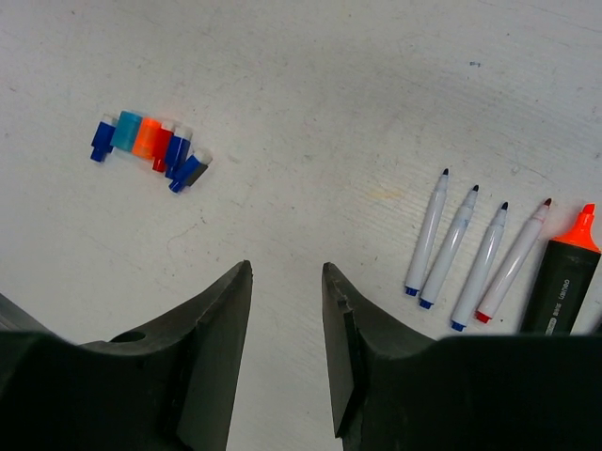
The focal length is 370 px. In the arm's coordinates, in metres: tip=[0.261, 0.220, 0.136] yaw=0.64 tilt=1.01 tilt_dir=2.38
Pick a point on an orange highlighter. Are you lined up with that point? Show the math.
Orange highlighter: at (571, 257)
Spot straight below the gripper: (336, 269)
Offset right in the image ≈ 0.142 m
Offset up in the image ≈ 0.009 m
Image right, in the arm's axes = (cos(yaw), sin(yaw)) = (cos(0.64), sin(0.64)) = (0.802, 0.597)
Image up, in the arm's axes = (-sin(yaw), cos(yaw)) = (-0.597, 0.802)
Move = offset right * image right + offset up * image up = 0.142 * (0.802, 0.597) + 0.009 * (-0.597, 0.802) = (0.109, 0.092) m
Target = tip + move = (0.261, 0.220) + (0.109, 0.092) = (0.370, 0.312) m
Distance to move = sqrt(0.109^2 + 0.092^2) = 0.143 m
Lined up (within 0.02 m)? 0.143 >= 0.02, so no
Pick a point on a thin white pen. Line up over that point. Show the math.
Thin white pen: at (415, 277)
Spot straight below the gripper: (336, 269)
Offset right in the image ≈ 0.054 m
Offset up in the image ≈ -0.004 m
Image right, in the arm's axes = (cos(yaw), sin(yaw)) = (cos(0.64), sin(0.64)) = (0.802, 0.597)
Image up, in the arm's axes = (-sin(yaw), cos(yaw)) = (-0.597, 0.802)
Move = offset right * image right + offset up * image up = 0.054 * (0.802, 0.597) + (-0.004) * (-0.597, 0.802) = (0.046, 0.029) m
Target = tip + move = (0.261, 0.220) + (0.046, 0.029) = (0.307, 0.249) m
Distance to move = sqrt(0.046^2 + 0.029^2) = 0.054 m
Lined up to begin with (within 0.02 m)? 0.054 >= 0.02, so no
